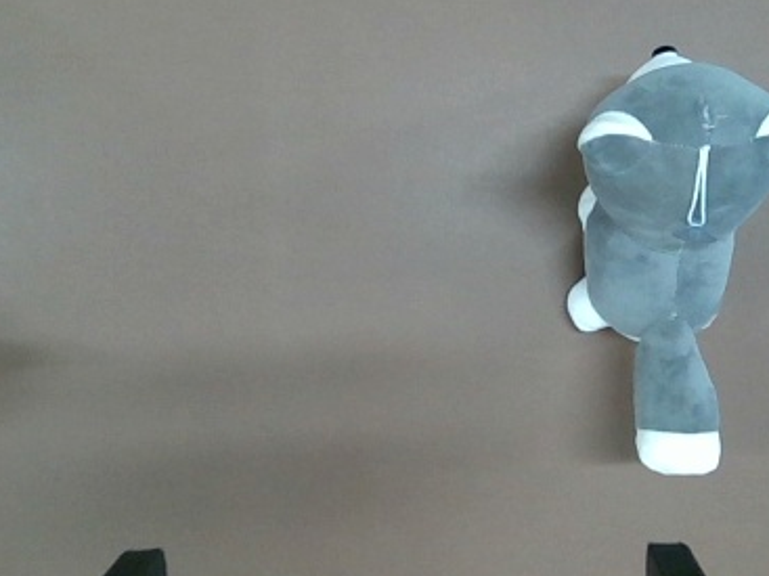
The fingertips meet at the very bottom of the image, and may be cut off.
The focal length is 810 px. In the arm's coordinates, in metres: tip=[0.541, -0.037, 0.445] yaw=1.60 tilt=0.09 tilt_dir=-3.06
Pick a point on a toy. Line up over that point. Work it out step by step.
Toy: pixel (688, 145)
Where the gripper would land: (445, 328)
Offset right in the picture ≈ 0.139 m
Offset up in the picture ≈ 0.117 m
Picture right, in the arm's axes = (cos(yaw), sin(yaw)) = (cos(1.60), sin(1.60)) = (-0.029, 1.000)
Picture up, in the arm's axes = (-sin(yaw), cos(yaw)) = (-1.000, -0.029)
Move = offset right × picture right + offset up × picture up = 0.139 × (-0.029, 1.000) + 0.117 × (-1.000, -0.029) = (-0.121, 0.136) m
Goal = tip + move = (0.541, -0.037) + (-0.121, 0.136) = (0.420, 0.099) m
Length of the move = √((-0.121)² + 0.136²) = 0.182 m
Already lined up (within 0.02 m)? 0.182 ≥ 0.02, so no
